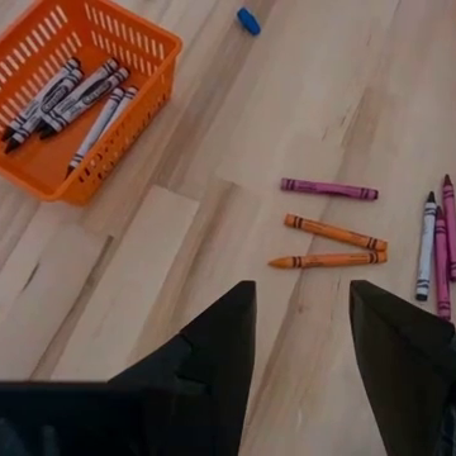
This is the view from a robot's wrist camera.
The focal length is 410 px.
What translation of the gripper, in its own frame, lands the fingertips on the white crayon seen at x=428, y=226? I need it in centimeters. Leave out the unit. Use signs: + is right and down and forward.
11.5, 5.3, 21.6
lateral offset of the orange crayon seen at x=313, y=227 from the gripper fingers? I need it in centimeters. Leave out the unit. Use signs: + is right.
2.1
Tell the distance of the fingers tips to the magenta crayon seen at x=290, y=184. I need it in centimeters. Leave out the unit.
22.9
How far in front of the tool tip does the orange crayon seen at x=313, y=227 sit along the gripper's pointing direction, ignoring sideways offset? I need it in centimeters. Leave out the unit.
20.8
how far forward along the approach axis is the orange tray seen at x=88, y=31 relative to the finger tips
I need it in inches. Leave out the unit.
10.9
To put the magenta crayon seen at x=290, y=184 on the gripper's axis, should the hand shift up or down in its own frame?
down
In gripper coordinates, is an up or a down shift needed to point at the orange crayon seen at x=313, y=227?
down
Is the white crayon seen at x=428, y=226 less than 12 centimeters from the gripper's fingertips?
No
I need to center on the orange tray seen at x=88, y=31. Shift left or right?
left
